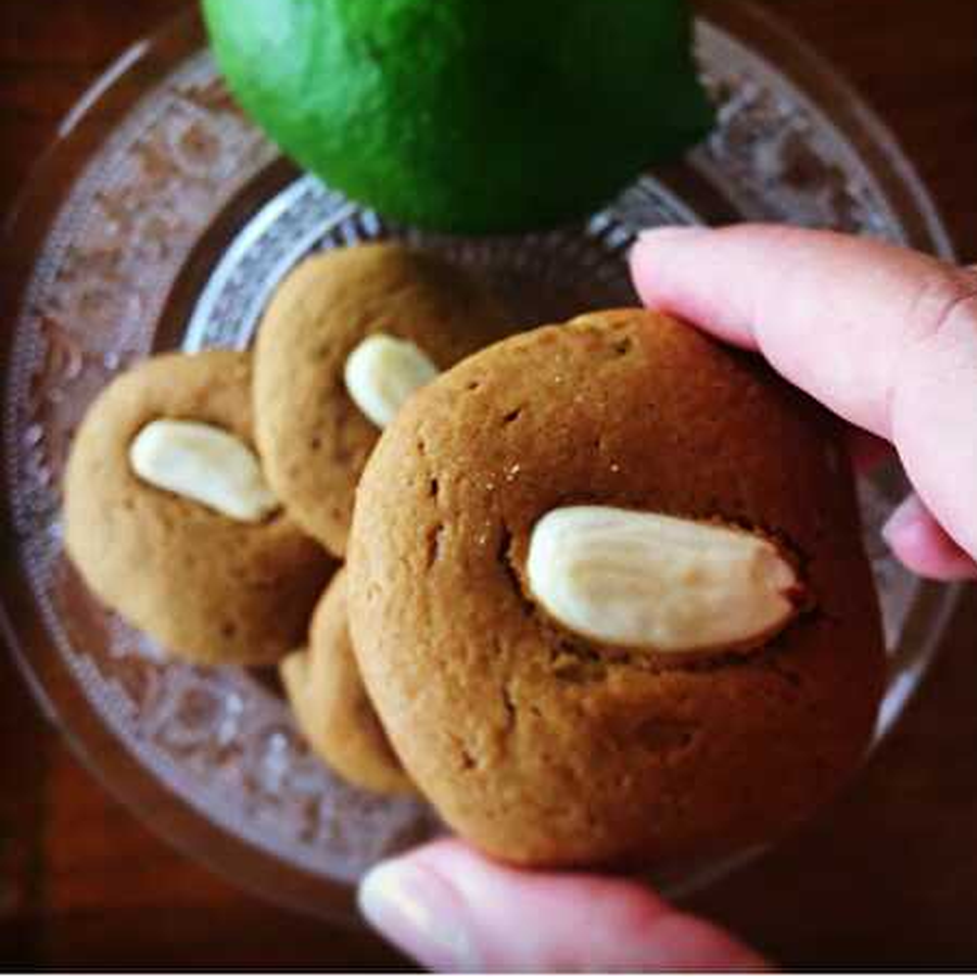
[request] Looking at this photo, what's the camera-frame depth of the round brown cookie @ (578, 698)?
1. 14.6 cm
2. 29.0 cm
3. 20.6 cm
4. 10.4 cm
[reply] 3. 20.6 cm
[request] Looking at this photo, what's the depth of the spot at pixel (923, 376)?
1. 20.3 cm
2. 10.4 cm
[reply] 1. 20.3 cm
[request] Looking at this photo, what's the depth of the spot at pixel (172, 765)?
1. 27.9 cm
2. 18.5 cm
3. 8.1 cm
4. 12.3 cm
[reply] 1. 27.9 cm
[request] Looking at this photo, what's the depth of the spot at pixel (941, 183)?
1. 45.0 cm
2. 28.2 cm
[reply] 2. 28.2 cm
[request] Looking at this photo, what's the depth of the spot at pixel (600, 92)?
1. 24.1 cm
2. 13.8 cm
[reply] 1. 24.1 cm
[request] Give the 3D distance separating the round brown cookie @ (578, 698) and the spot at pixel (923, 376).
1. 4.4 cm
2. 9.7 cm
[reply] 1. 4.4 cm
